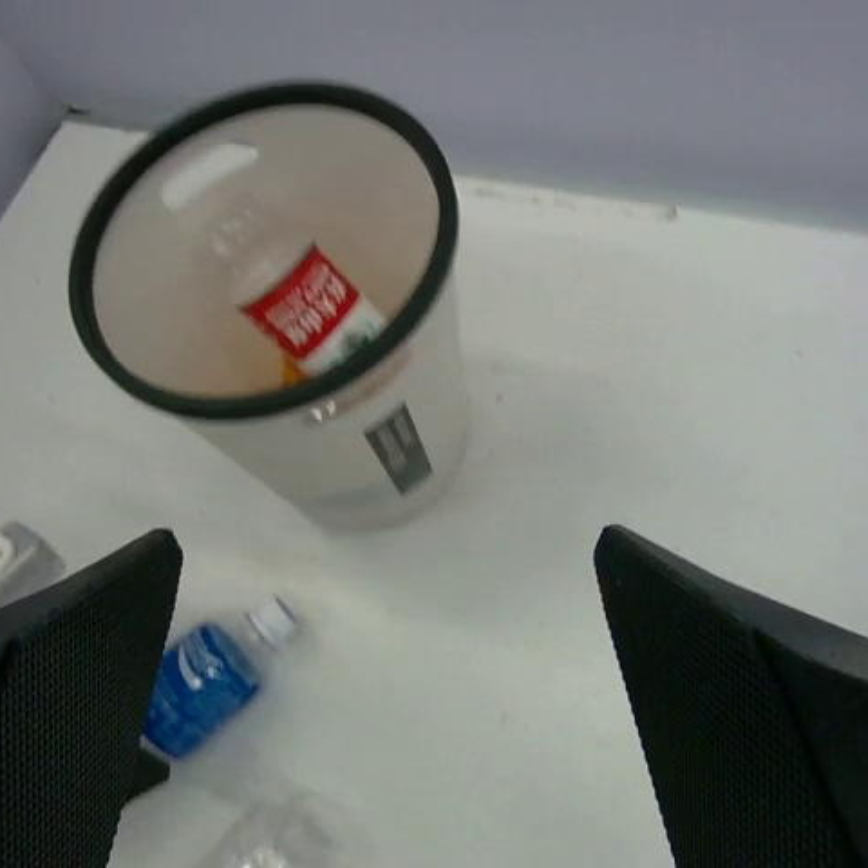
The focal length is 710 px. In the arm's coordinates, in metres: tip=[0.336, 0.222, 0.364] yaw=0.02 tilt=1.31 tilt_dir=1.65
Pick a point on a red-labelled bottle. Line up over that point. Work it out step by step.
Red-labelled bottle: pixel (311, 311)
Going straight down, the gripper lands at: (505, 694)
Gap right in the image ~ -0.092 m
Gap up in the image ~ 0.203 m
Image right, in the arm's axes = (cos(yaw), sin(yaw)) = (cos(0.02), sin(0.02)) = (1.000, 0.020)
Image up, in the arm's axes = (-sin(yaw), cos(yaw)) = (-0.020, 1.000)
Move = gap right * image right + gap up * image up = -0.092 * (1.000, 0.020) + 0.203 * (-0.020, 1.000) = (-0.096, 0.201) m
Goal = tip + move = (0.336, 0.222) + (-0.096, 0.201) = (0.240, 0.423) m
Distance to move = sqrt((-0.096)**2 + 0.201**2) = 0.223 m
Lined up before the move (within 0.02 m)? 0.223 >= 0.02, so no
